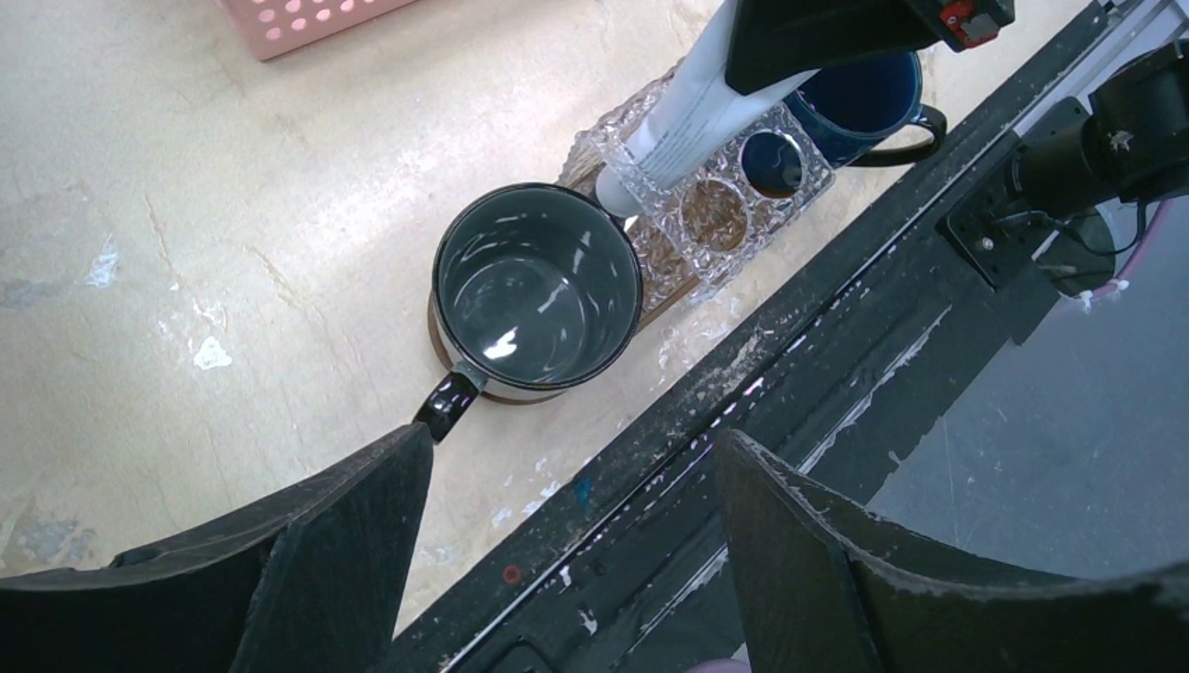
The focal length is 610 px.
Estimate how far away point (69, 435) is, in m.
0.298
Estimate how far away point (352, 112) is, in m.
0.361
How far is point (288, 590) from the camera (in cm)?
7.9
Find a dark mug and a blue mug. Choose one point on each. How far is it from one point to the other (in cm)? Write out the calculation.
Dark mug: pixel (539, 286), depth ≈ 33.1 cm
Blue mug: pixel (855, 104), depth ≈ 37.1 cm
Gap in the image plane ≈ 22.4 cm
Depth gap = 37.1 - 33.1 = 4.0 cm
Straight-line distance = sqrt(gap in the image plane^2 + depth gap^2) = sqrt(22.4^2 + 4.0^2) = 22.8 cm
